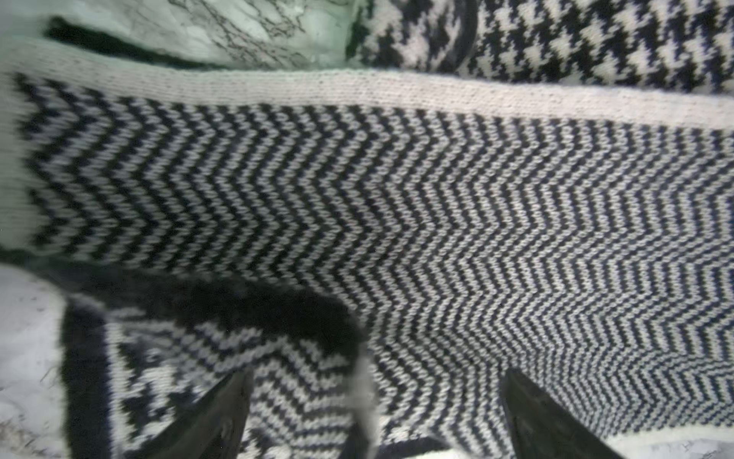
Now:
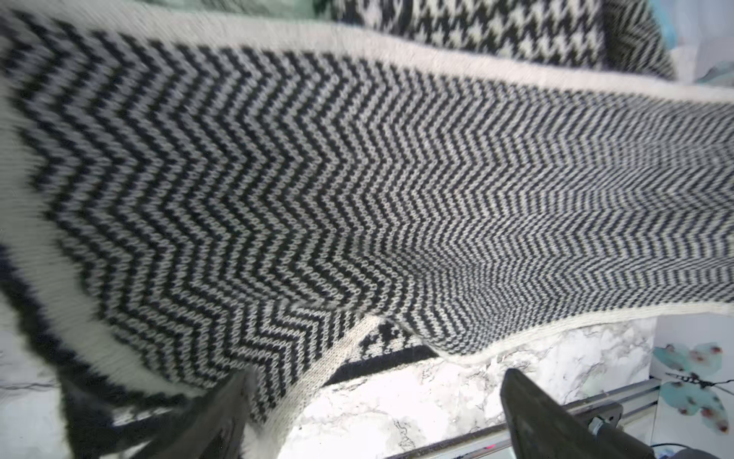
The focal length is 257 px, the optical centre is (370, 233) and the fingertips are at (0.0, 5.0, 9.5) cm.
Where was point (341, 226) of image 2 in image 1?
[362, 301]
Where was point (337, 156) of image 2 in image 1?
[360, 224]
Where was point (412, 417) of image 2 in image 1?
out of view
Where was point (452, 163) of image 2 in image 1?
[519, 226]
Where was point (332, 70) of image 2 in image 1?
[358, 125]
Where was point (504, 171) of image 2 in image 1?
[589, 236]
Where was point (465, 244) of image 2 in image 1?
[528, 323]
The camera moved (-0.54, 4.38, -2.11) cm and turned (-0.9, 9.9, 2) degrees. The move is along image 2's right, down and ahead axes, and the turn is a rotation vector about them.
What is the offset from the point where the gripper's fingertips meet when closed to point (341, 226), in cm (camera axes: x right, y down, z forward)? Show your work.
Same point in image 1: (362, 301)
Lens distortion: small
Without the rotation = (362, 301) rotated by (0.9, -9.9, -2) degrees = (319, 299)
Parallax in y = 299 - 226 = 73 px
Pixels from centre = 299 - 233 = 66 px
Depth = (focal length · move down - pixels from centre · move ahead) / parallax = (257 · 4.38 - 66 · (-2.11)) / 73 = (1125.66 - (-139.26)) / 73 = 1264.92 / 73 = 17.3 cm
Right of the camera = (x - centre x) · depth / focal length = (341 - 370) · 17.3 / 257 = -2.0 cm
Down from the camera = (y - centre y) · depth / focal length = (226 - 233) · 17.3 / 257 = -0.5 cm
Offset = (right, down, depth) - fingertips = (-2.0, -0.5, 17.3) - (0.0, 5.0, 9.5) = (-2.0, -5.5, 7.8) cm
Between the fingers? no
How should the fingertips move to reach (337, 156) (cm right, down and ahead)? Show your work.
Same point in image 1: (360, 224)
Lens distortion: small
Without the rotation = (360, 224) rotated by (0.9, -9.9, -2) degrees = (314, 221)
Parallax in y = 221 - 156 = 65 px
Pixels from centre = 221 - 233 = -12 px
Depth = (focal length · move down - pixels from centre · move ahead) / parallax = (257 · 4.38 - (-12) · (-2.11)) / 65 = (1125.66 - 25.32) / 65 = 1100.34 / 65 = 16.9 cm
Right of the camera ≈ -2.2 cm
Down from the camera ≈ -4.8 cm
Offset = (right, down, depth) - fingertips = (-2.2, -4.8, 16.9) - (0.0, 5.0, 9.5) = (-2.2, -9.8, 7.4) cm
Between the fingers? no
